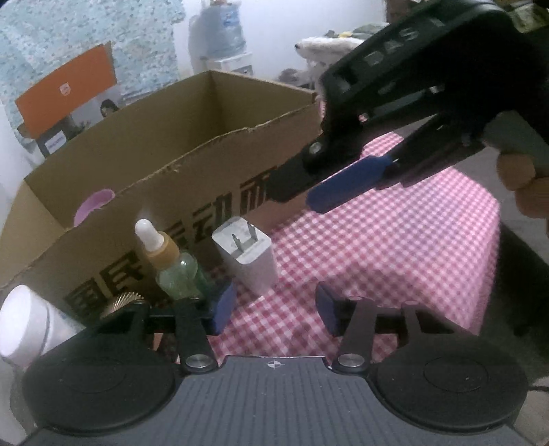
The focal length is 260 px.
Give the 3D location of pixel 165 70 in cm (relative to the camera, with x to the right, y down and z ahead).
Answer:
(-69.8, -98.6, 130.9)

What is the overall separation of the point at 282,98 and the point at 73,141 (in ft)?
0.822

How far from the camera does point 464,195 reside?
0.220 metres

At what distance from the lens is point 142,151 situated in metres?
0.297

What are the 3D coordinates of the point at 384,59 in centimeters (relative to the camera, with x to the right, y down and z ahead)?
(3.4, -5.2, 6.3)

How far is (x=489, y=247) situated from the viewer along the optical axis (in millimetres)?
174

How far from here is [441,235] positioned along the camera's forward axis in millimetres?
194

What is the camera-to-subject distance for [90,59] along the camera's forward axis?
0.616 metres

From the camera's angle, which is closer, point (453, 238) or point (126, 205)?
point (126, 205)

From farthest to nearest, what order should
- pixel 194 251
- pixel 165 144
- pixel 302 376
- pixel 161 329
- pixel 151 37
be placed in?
1. pixel 151 37
2. pixel 165 144
3. pixel 194 251
4. pixel 161 329
5. pixel 302 376

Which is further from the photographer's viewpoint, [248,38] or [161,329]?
[248,38]

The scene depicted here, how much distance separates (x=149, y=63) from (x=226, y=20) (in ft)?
1.765

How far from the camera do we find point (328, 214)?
0.228m

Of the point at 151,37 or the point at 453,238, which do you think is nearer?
the point at 453,238

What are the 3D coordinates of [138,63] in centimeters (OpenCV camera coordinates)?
(-83.9, -99.4, 117.9)

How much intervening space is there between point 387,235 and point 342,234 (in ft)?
0.128

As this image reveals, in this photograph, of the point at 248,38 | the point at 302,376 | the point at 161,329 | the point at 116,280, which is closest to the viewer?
the point at 302,376

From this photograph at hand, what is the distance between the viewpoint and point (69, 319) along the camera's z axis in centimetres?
12.4

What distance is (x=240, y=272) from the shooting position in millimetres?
170

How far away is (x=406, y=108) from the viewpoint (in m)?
0.077

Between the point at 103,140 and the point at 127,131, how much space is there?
3.4 centimetres

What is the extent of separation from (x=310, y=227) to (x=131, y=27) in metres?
1.669

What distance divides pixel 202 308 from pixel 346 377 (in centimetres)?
6.8
